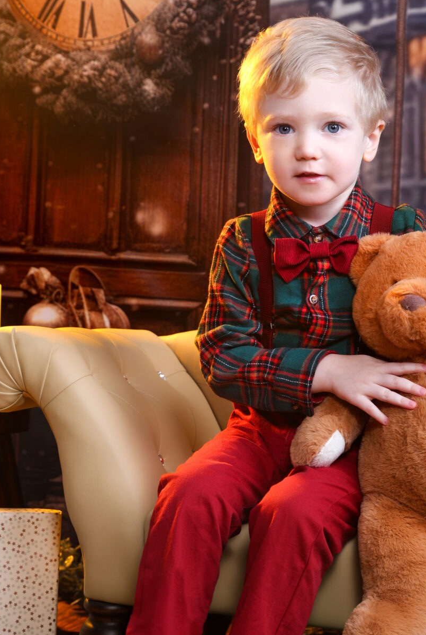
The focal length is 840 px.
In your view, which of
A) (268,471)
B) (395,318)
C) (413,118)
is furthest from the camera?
(413,118)

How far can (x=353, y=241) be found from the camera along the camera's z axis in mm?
1212

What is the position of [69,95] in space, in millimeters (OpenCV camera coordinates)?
(-412, -636, 2406)

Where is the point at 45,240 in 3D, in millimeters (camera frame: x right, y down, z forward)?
(-486, -225, 2453)

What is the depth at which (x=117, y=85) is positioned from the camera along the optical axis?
2.36 meters

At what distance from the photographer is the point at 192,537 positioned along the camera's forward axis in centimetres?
107

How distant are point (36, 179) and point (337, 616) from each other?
1.72 metres

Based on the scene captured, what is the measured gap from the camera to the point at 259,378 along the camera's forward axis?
1.15m

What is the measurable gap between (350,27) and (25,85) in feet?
3.11

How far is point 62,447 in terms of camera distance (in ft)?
3.98

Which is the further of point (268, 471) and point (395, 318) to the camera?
point (268, 471)

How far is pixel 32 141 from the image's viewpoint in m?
2.45

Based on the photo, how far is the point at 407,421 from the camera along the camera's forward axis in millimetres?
1052

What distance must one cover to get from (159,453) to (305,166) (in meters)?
0.51

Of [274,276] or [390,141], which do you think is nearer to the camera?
[274,276]

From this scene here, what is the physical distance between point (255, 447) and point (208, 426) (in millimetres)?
369

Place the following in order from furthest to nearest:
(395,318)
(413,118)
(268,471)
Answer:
(413,118), (268,471), (395,318)

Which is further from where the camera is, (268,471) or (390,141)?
(390,141)

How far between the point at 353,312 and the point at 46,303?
1.30m

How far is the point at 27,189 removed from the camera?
2469 mm

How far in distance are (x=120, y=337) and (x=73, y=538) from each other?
923 millimetres

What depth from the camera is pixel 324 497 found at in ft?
3.52

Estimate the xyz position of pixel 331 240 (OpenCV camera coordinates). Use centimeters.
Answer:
(18, -12, 125)
